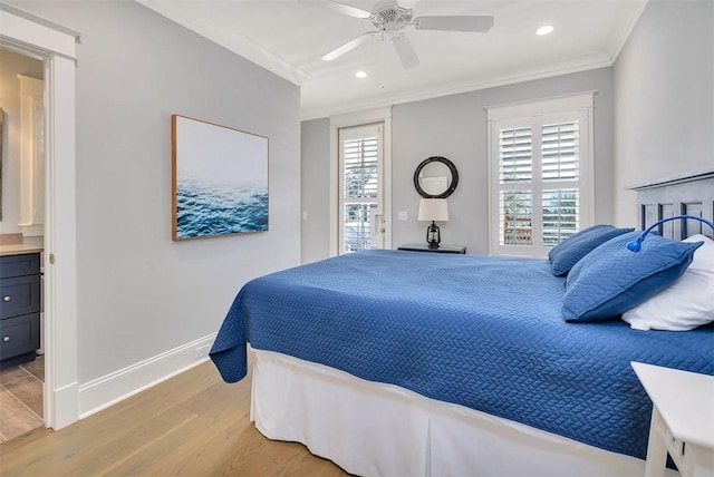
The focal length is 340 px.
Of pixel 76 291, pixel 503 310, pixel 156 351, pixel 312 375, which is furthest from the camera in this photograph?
pixel 156 351

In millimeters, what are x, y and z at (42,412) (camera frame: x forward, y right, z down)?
(2057, -1879, 1045)

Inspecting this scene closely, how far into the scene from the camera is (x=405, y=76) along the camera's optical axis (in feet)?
12.6

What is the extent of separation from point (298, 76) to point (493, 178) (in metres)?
2.42

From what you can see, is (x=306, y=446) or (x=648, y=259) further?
(x=306, y=446)

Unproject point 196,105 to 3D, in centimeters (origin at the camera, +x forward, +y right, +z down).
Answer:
(268, -125, -104)

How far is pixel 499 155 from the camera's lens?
385 centimetres

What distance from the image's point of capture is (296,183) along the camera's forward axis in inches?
147

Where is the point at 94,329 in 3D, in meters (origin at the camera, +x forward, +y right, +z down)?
(2.09, -1.60, 0.55)

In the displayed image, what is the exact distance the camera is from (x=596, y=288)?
45.7 inches

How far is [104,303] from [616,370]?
260cm

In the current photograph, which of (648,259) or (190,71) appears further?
(190,71)

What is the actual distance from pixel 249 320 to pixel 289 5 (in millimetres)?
2228

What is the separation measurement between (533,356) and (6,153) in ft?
13.6

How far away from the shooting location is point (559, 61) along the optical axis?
344cm

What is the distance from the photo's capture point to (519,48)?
3.19 metres

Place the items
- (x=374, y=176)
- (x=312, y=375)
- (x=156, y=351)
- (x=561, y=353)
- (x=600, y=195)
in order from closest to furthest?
(x=561, y=353) → (x=312, y=375) → (x=156, y=351) → (x=600, y=195) → (x=374, y=176)

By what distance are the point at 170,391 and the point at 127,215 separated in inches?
47.5

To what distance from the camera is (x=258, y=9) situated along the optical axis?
2529 millimetres

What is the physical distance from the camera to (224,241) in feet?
9.71

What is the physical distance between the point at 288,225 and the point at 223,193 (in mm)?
929

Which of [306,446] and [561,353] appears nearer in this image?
[561,353]

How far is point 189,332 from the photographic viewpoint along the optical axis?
2688 millimetres
